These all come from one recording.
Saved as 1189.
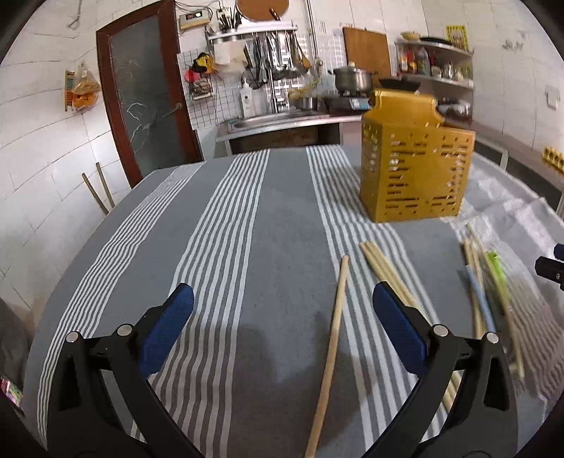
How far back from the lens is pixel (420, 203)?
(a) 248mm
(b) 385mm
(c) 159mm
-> (a)
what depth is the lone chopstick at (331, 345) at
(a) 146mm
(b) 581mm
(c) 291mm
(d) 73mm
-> (a)
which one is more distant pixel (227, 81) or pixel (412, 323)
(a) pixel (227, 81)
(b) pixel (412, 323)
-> (a)
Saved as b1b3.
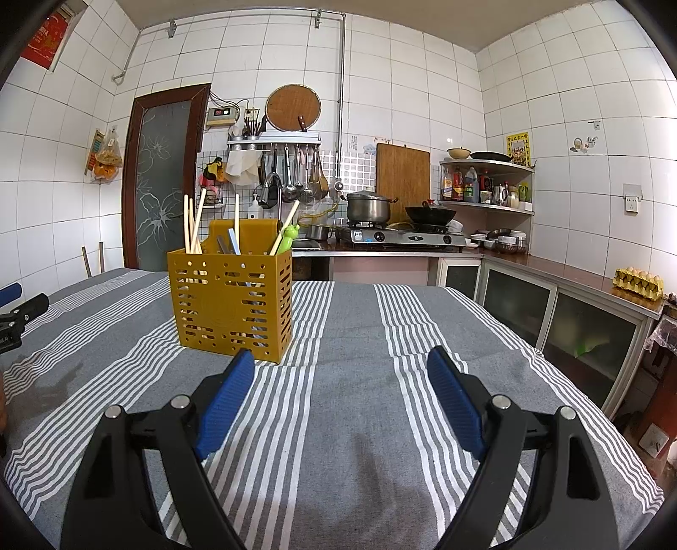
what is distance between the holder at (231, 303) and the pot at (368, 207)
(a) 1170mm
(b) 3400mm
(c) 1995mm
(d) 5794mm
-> (a)
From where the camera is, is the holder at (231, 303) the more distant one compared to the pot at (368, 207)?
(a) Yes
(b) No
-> (b)
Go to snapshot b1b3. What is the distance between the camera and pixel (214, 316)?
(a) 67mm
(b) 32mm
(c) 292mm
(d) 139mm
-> (c)
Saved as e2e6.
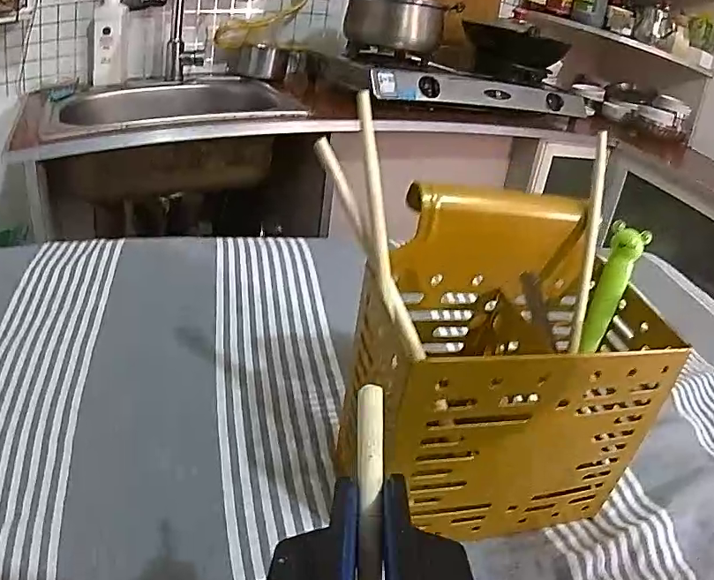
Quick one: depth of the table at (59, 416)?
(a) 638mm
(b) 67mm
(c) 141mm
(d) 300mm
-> (d)
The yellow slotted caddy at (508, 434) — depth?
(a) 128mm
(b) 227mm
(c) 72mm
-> (b)
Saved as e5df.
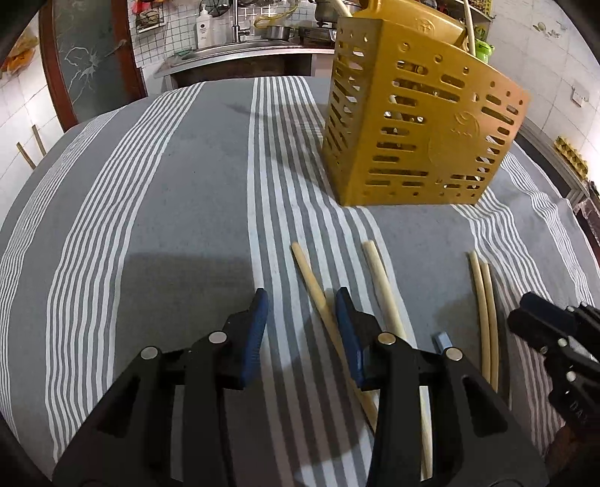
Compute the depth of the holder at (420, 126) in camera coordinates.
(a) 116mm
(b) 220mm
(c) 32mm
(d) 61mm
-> (a)
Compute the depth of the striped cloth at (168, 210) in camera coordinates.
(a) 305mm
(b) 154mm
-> (b)
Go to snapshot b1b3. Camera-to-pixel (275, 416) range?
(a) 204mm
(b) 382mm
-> (a)
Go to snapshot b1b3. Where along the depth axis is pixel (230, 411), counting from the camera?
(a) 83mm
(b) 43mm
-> (a)
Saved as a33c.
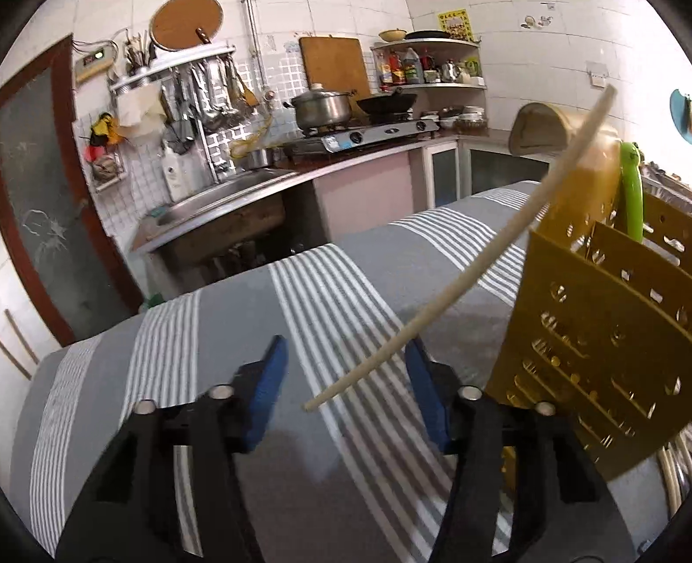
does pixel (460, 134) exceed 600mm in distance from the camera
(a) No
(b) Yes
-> (b)
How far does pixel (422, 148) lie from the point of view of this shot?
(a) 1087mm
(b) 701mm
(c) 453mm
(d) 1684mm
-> (a)
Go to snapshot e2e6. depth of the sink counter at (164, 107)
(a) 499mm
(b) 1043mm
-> (b)
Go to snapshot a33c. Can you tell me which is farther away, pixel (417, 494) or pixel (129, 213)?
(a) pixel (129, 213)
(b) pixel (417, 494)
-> (a)
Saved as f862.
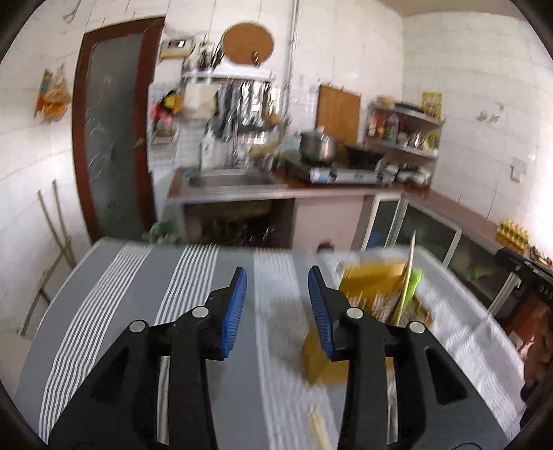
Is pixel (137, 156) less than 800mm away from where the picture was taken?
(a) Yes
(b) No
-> (b)
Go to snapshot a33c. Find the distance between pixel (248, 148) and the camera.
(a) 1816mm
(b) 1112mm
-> (b)
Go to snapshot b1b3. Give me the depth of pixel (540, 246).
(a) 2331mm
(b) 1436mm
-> (b)
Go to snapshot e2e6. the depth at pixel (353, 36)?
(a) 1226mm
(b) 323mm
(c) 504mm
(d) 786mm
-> (a)
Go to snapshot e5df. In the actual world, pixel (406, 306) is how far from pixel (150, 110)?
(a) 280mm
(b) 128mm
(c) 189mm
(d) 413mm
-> (d)
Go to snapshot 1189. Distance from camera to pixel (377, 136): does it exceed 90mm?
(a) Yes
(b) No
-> (a)
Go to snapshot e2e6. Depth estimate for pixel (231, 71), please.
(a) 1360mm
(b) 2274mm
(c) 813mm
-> (a)
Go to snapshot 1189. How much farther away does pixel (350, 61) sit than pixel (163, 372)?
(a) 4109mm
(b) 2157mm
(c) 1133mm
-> (c)
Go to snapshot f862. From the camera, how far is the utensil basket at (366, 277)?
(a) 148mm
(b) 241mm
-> (b)
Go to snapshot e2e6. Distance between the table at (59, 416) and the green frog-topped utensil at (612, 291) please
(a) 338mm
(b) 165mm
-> (a)
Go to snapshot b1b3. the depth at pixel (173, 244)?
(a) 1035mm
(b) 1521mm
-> (b)
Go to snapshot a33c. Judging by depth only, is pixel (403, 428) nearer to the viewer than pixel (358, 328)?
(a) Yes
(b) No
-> (a)
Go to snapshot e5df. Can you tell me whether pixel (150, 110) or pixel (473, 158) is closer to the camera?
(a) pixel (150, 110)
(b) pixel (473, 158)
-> (b)
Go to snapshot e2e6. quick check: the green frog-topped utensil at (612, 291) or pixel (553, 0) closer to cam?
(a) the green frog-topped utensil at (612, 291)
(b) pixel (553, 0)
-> (a)
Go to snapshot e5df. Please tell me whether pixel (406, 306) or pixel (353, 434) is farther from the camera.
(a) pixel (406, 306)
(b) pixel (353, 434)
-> (a)
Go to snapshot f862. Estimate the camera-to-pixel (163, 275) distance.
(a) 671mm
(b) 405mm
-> (b)
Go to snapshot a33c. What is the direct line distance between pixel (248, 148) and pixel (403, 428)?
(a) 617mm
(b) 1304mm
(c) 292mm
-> (b)
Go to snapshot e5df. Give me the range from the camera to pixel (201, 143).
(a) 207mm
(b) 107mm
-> (a)
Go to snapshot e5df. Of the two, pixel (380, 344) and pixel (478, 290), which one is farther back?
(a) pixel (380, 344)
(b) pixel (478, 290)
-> (b)
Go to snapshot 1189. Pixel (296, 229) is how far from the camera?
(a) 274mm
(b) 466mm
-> (a)
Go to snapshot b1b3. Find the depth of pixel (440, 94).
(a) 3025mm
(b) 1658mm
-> (b)
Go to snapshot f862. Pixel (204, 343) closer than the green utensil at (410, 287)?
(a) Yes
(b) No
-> (a)
